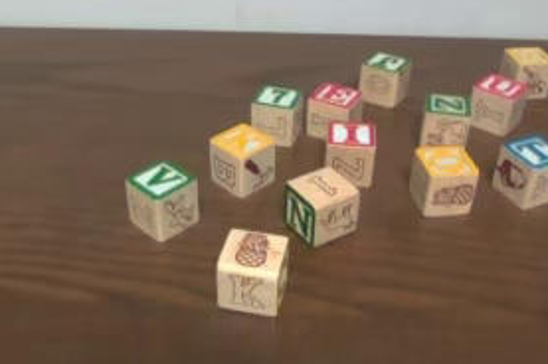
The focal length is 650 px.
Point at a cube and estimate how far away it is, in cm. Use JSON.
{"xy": [163, 196], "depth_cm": 35.1}
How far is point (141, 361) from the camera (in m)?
0.298
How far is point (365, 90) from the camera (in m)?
0.492
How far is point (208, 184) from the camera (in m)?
0.410
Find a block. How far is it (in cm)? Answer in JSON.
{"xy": [321, 196], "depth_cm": 34.9}
